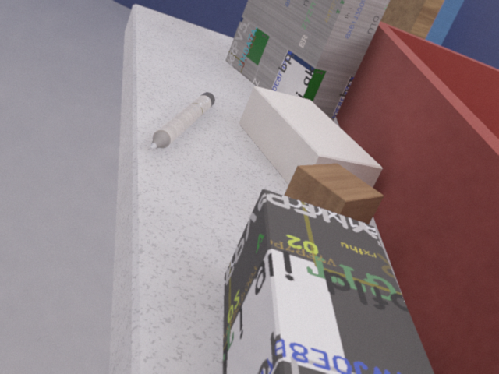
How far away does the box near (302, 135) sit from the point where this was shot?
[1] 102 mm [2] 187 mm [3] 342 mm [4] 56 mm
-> 3
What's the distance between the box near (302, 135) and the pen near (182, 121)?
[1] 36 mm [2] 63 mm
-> 2
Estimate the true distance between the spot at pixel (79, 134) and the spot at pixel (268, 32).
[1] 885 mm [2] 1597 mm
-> 2
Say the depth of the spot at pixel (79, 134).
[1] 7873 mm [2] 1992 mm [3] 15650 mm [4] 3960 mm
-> 2
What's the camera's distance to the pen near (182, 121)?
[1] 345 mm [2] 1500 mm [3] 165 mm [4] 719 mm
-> 1
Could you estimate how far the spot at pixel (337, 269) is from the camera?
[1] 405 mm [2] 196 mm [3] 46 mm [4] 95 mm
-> 2
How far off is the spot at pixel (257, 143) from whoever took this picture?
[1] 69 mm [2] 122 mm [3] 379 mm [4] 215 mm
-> 3
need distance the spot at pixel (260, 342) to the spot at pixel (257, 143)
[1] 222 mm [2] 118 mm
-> 1
